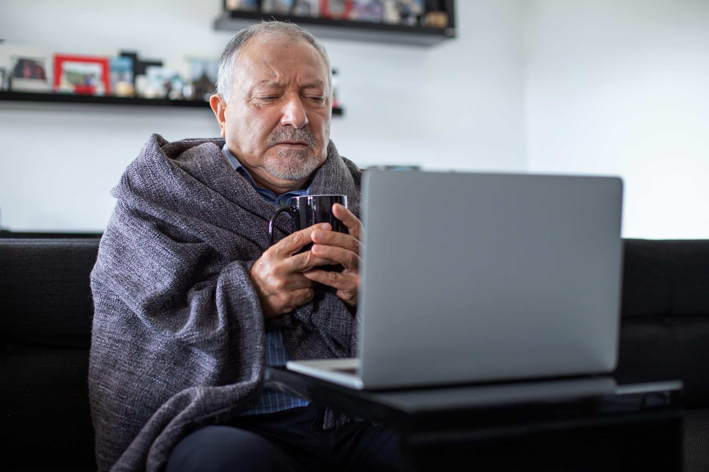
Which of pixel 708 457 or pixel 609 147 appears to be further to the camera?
pixel 609 147

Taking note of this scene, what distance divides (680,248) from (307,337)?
1.06 m

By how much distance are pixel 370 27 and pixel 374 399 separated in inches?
122

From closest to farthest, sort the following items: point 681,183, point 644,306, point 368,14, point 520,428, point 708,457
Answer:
point 520,428, point 708,457, point 644,306, point 681,183, point 368,14

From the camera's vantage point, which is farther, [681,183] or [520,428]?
[681,183]

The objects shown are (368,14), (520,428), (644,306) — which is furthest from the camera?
(368,14)

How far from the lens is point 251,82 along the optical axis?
4.80 ft

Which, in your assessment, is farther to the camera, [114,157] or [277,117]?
[114,157]

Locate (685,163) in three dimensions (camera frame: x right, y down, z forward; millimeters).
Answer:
(1540, -336, 2996)

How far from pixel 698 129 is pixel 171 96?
250 cm

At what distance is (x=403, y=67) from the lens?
3826mm

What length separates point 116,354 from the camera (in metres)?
1.17

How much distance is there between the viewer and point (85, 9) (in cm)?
315

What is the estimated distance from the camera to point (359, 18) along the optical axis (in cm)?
356

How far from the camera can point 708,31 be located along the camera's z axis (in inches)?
112

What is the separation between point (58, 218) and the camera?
3092mm

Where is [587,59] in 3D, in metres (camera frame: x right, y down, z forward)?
(1.30, -0.99, 3.60)

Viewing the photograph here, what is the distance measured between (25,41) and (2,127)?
43cm

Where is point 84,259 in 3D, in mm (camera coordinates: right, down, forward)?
(-574, 51, 1368)

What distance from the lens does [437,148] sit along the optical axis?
3896 millimetres

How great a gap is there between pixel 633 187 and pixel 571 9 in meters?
1.14

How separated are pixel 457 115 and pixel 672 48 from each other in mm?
1268

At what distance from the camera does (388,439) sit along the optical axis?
1.15 metres
